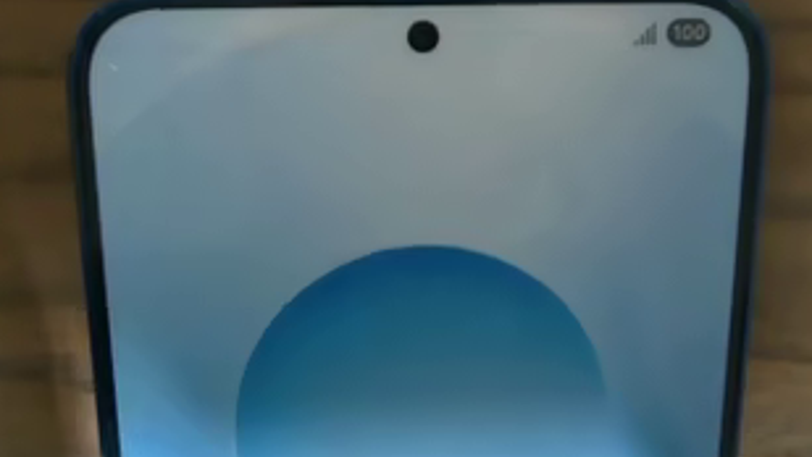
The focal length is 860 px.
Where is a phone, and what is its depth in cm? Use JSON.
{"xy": [419, 179], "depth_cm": 9.3}
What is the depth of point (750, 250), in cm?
9.8
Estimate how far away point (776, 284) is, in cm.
10.7
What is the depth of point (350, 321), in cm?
9.7
